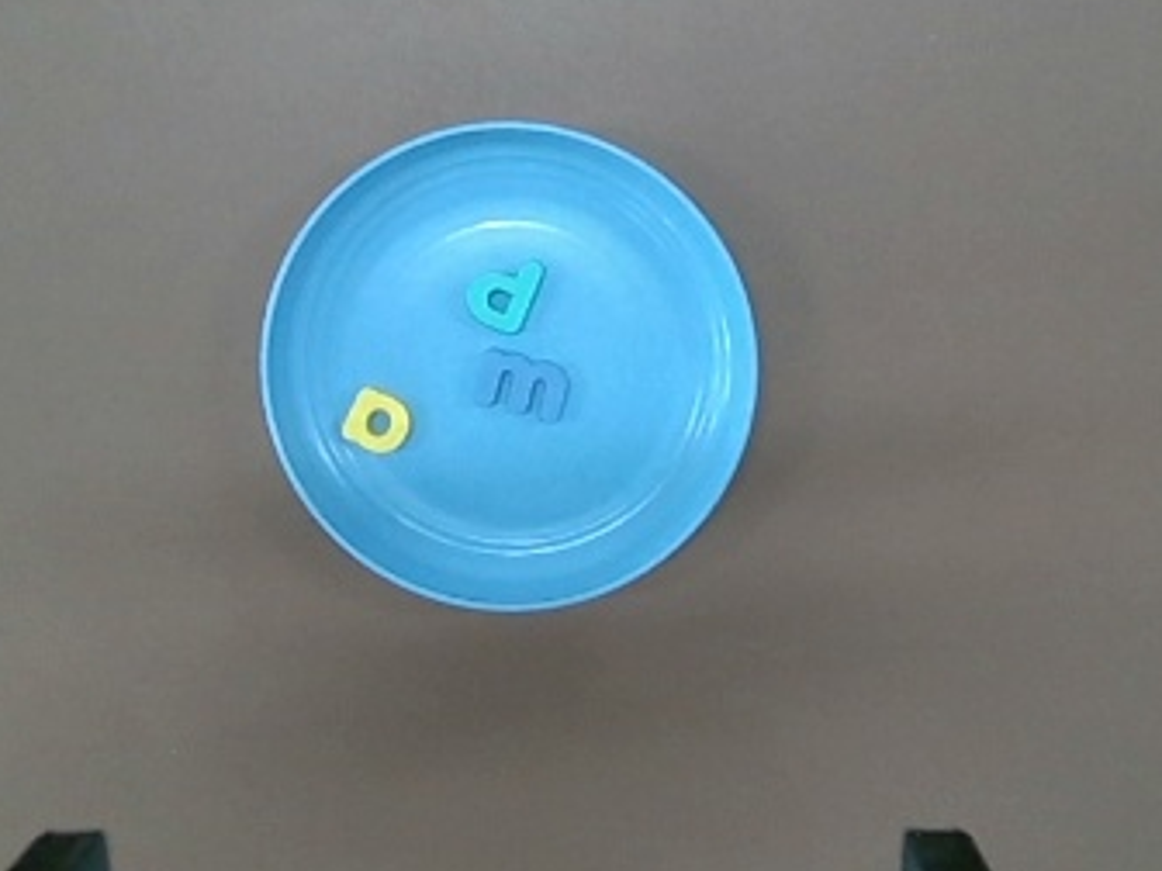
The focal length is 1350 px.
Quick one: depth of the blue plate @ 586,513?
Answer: Estimated at 56.0 centimeters.
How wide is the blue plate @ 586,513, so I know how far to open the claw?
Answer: Around 19.9 centimeters across.
